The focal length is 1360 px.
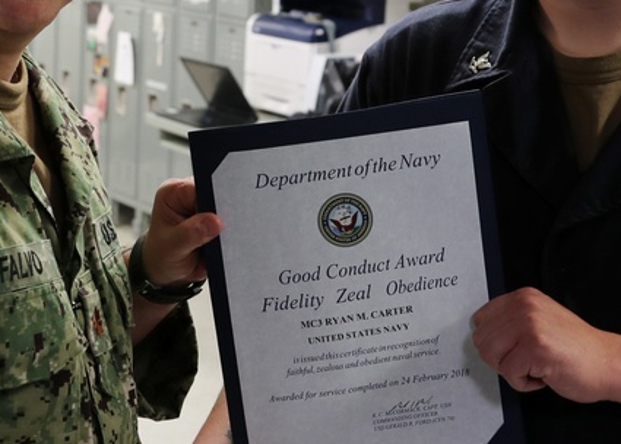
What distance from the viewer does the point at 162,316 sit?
6.33 ft

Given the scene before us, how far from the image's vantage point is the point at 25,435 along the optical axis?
4.89 feet

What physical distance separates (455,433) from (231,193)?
1.27 feet

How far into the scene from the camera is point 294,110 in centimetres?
609

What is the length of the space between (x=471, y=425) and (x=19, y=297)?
55 cm

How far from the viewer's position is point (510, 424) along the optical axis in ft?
5.28

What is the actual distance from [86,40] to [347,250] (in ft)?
23.1

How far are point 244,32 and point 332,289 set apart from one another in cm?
534

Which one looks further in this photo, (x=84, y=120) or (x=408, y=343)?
(x=84, y=120)

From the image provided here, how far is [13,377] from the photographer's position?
1.46m

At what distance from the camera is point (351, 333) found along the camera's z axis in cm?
163

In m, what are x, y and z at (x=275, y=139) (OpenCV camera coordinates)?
(-0.04, -0.10, 1.59)

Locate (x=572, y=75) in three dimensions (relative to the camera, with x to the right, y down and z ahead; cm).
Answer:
(33, -19, 171)

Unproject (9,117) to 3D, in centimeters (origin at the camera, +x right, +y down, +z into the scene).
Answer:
(-37, -13, 165)

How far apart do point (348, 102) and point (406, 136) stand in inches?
13.4

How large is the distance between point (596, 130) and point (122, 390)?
2.19 feet

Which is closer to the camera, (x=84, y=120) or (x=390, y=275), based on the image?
(x=390, y=275)

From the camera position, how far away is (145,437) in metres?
4.93

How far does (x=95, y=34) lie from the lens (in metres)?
8.27

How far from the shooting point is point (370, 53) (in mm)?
1885
